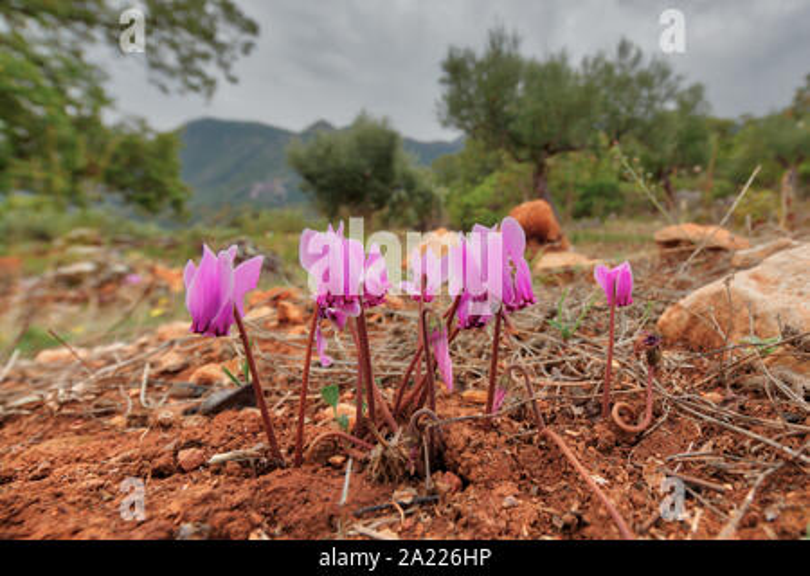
I want to know how far the flower stem at pixel 305,387 is from the cyclamen flower cluster at pixel 368,283.
(1) 63mm
(2) 33mm

1

How much does the brown earth clump at pixel 540,224 measure along its longest side?
(1) 113mm
(2) 180mm

1

how long the cyclamen flower cluster at pixel 368,283 in real life
(1) 213mm
(2) 379mm
(3) 119mm

1

